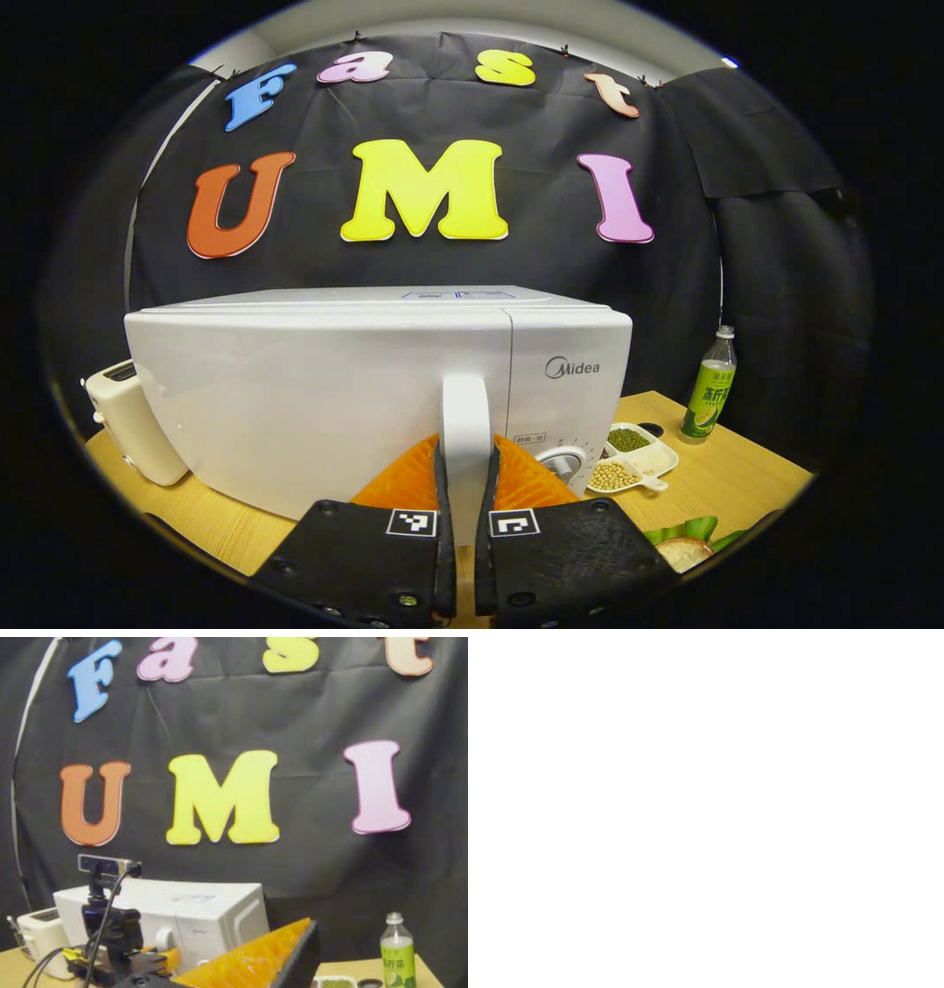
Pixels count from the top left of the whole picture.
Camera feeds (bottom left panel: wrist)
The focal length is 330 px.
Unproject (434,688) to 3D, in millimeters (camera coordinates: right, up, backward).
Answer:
(605, 467, -826)

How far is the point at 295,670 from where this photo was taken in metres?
1.008

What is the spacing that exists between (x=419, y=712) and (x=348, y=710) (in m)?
0.230

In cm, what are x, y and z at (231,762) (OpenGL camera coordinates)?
(-1.3, 17.5, -103.9)

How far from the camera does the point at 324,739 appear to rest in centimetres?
95.0

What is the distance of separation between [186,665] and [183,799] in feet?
1.814

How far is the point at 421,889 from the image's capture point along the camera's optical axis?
0.804m

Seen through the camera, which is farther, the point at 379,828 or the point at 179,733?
the point at 179,733

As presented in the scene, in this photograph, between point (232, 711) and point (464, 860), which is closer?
point (464, 860)

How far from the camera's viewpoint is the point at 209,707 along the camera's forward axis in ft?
3.553

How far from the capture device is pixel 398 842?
0.842 metres

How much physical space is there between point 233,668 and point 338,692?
0.400 metres

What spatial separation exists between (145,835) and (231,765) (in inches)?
15.18

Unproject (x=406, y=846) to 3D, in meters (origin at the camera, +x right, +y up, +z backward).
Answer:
(0.488, -0.117, -0.833)

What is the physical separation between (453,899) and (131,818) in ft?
3.461

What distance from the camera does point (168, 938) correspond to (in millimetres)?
537

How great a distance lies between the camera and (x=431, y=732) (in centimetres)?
82.1

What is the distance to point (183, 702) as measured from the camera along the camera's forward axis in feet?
3.630

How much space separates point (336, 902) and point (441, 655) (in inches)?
39.80

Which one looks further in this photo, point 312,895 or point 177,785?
point 177,785

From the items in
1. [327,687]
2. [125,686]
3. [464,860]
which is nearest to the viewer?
[464,860]

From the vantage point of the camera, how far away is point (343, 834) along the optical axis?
89.0cm

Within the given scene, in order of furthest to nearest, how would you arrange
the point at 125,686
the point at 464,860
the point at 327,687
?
1. the point at 125,686
2. the point at 327,687
3. the point at 464,860
